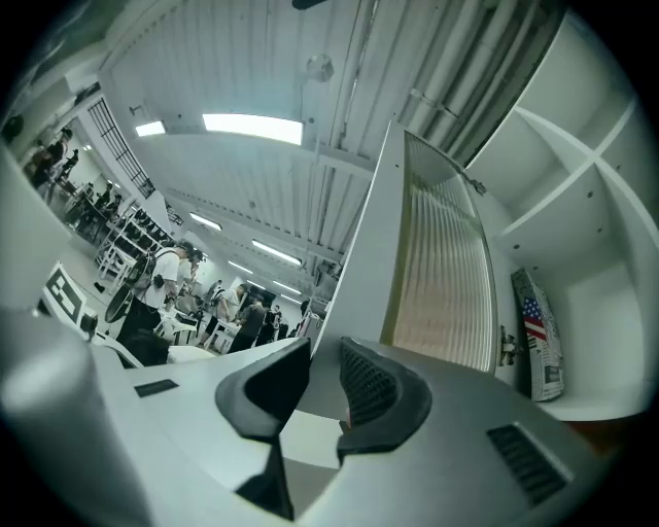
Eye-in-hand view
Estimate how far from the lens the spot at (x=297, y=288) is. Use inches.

176.3

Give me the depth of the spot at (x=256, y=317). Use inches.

99.9

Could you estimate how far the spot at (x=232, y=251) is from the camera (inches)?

165.0

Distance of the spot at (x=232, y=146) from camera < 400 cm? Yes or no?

yes

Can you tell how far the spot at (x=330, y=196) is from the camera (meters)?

1.982

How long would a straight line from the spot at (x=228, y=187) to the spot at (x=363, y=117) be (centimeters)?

265.6

